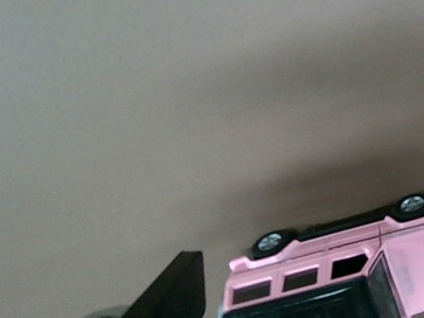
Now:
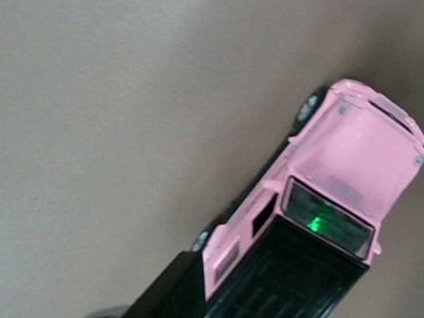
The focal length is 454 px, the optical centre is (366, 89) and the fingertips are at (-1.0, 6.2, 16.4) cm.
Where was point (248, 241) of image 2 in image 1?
[327, 278]
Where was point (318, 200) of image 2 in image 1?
[386, 278]
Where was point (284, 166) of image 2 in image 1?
[378, 237]
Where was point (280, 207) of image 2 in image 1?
[367, 272]
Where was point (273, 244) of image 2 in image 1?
[347, 295]
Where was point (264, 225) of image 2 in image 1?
[348, 276]
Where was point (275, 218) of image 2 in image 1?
[359, 277]
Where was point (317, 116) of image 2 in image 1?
[421, 220]
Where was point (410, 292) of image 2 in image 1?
out of view
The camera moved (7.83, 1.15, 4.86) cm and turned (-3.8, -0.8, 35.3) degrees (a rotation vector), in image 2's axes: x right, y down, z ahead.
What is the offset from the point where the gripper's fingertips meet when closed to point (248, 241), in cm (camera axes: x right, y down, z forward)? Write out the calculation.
Match in image 1: (327, 278)
Lens distortion: small
With the camera's turn undone = (327, 278) rotated by (3.8, 0.8, -35.3) degrees = (439, 232)
Shift in x = 439 - 248 = 191 px
Pixels from centre = 439 - 366 = 73 px
Depth = (focal length * move right - pixels from centre * move ahead) / shift = (454 * 7.83 - 73 * 4.86) / 191 = (3554.82 - 354.78) / 191 = 3200.04 / 191 = 16.8 cm
Right of the camera = (x - centre x) * depth / focal length = (248 - 366) * 16.8 / 454 = -4.4 cm
Down from the camera = (y - centre y) * depth / focal length = (241 - 89) * 16.8 / 454 = 5.6 cm
From the fingertips = (right, down, depth) - fingertips = (-4.4, 5.6, 16.8) - (-1.0, 6.2, 16.4) = (-3.4, -0.6, 0.4) cm
If I closed now, would that point be between the fingertips? maybe
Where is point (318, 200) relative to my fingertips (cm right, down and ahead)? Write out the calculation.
Match in image 1: (386, 278)
Lens distortion: small
With the camera's turn undone = (386, 278) rotated by (3.8, 0.8, -35.3) degrees = (486, 199)
Shift in x = 486 - 318 = 168 px
Pixels from centre = 486 - 366 = 120 px
Depth = (focal length * move right - pixels from centre * move ahead) / shift = (454 * 7.83 - 120 * 4.86) / 168 = (3554.82 - 583.2) / 168 = 2971.62 / 168 = 17.7 cm
Right of the camera = (x - centre x) * depth / focal length = (318 - 366) * 17.7 / 454 = -1.9 cm
Down from the camera = (y - centre y) * depth / focal length = (200 - 89) * 17.7 / 454 = 4.3 cm
From the fingertips = (right, down, depth) - fingertips = (-1.9, 4.3, 17.7) - (-1.0, 6.2, 16.4) = (-0.9, -1.9, 1.3) cm
If I closed now, would that point be between the fingertips? maybe
